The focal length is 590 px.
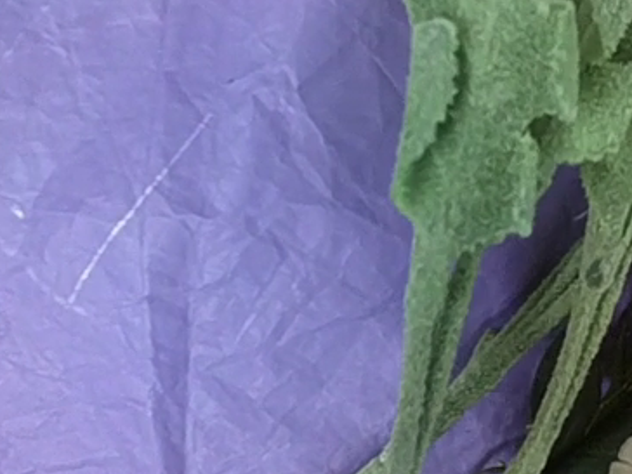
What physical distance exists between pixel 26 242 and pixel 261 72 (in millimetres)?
68

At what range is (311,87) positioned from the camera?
12.1 centimetres

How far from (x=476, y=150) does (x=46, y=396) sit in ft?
0.410

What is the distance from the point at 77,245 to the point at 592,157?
0.109m

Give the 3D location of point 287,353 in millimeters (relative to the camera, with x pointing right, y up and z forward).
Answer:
(-7, -27, 138)

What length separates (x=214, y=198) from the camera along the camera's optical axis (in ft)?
0.417

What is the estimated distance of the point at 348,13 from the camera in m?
0.117

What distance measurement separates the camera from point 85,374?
0.456 ft

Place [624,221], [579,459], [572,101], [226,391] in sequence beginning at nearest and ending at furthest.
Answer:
[572,101], [624,221], [579,459], [226,391]

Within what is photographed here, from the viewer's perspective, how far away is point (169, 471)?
147mm

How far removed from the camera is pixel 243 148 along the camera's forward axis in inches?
4.89

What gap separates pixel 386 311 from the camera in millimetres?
136

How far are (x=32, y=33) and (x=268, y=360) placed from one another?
9.3 centimetres

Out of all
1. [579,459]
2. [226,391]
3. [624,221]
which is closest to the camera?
[624,221]

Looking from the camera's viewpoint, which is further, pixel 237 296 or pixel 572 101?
pixel 237 296

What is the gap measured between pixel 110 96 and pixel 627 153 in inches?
4.09

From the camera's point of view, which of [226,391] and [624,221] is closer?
[624,221]

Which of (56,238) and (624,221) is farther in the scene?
(56,238)

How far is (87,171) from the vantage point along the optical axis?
0.125 metres

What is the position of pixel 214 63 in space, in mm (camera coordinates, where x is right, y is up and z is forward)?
(-22, 36, 119)

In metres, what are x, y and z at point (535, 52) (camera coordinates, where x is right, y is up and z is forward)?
(0.028, 0.024, 0.070)

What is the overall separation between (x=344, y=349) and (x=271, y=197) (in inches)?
1.59

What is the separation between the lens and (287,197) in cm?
12.7
